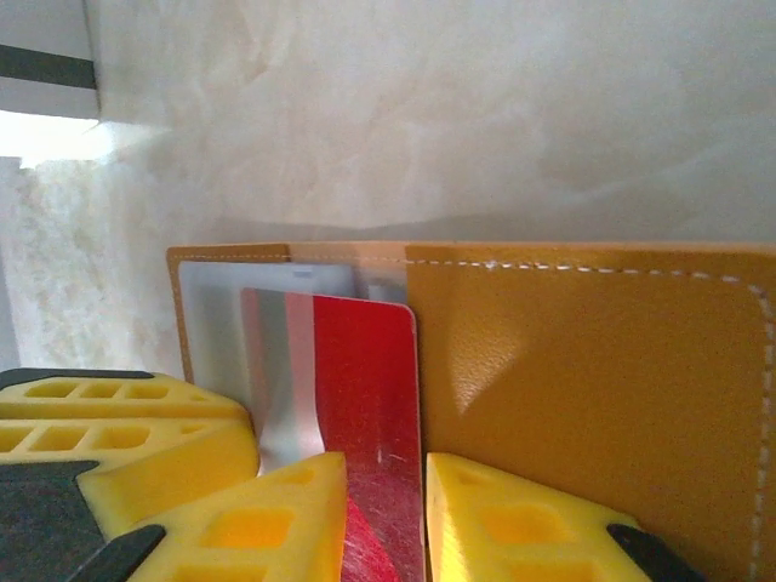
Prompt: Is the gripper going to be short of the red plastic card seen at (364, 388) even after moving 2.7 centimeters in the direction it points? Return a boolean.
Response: False

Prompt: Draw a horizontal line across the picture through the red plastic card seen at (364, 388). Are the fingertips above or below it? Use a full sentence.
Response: In the picture, the fingertips are below the red plastic card seen at (364, 388).

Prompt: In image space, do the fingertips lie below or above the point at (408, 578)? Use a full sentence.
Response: The fingertips appear above the point at (408, 578) in the frame.

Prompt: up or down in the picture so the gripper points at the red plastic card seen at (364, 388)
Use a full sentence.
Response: In the camera picture, the vertical way to aim at the red plastic card seen at (364, 388) is up.

